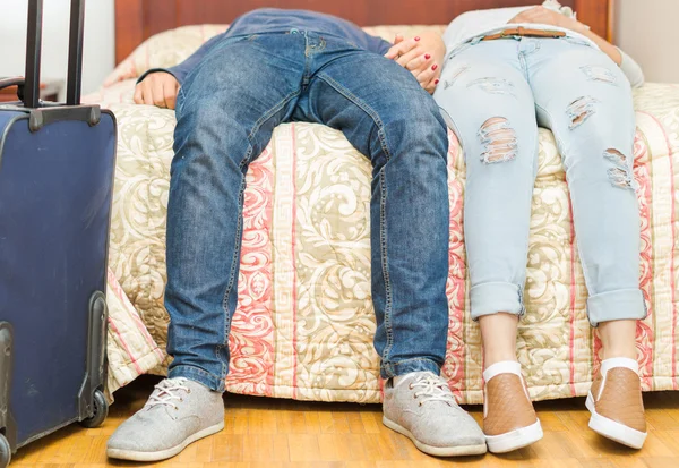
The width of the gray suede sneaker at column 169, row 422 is 0.11m.
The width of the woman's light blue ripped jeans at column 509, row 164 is 0.31m.
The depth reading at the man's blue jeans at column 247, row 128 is 2.38m.
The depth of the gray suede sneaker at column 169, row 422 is 2.20m.
